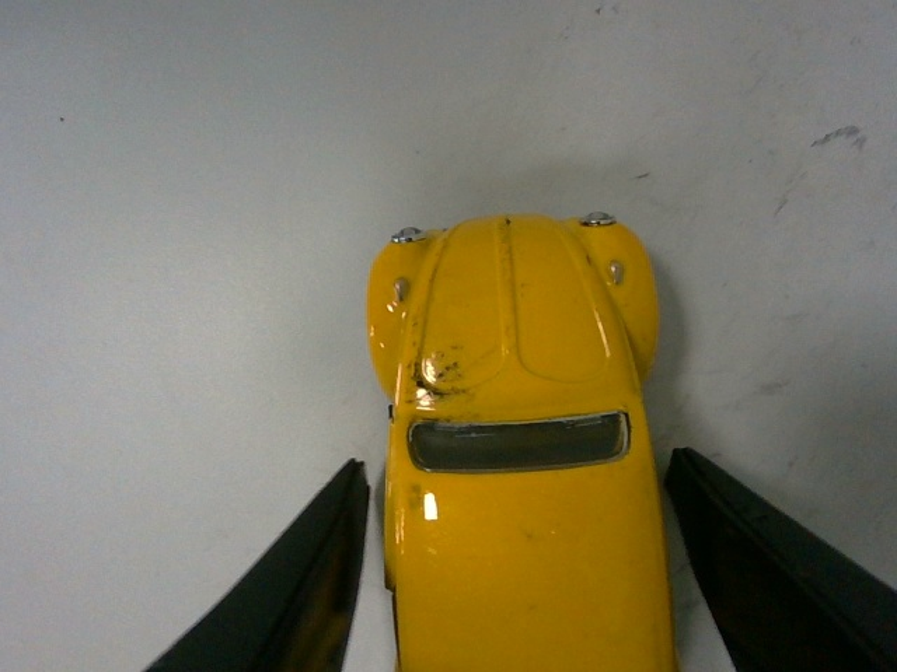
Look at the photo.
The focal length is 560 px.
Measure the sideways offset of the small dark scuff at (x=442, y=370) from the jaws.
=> Left 0.9 cm
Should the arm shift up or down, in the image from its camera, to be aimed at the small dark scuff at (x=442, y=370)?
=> Up
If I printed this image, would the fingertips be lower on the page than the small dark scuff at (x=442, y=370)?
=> Yes
